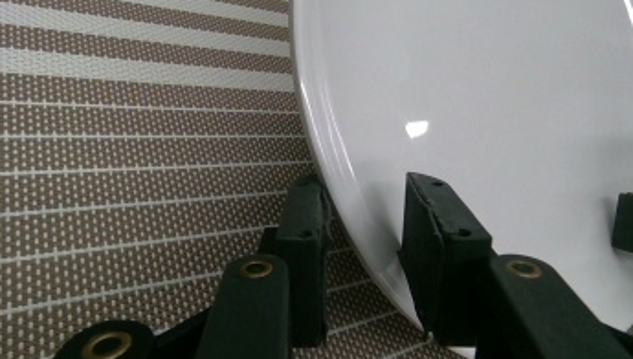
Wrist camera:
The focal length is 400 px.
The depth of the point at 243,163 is 5.7 in.
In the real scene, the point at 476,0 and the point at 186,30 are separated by 4.6 in, point to point.
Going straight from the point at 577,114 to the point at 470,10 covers 2.9 in.
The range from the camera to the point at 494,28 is 6.0 in.
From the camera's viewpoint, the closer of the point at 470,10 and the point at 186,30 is the point at 470,10.
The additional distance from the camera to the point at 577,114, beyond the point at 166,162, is 1.5 in.
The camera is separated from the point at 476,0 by 5.8 in.
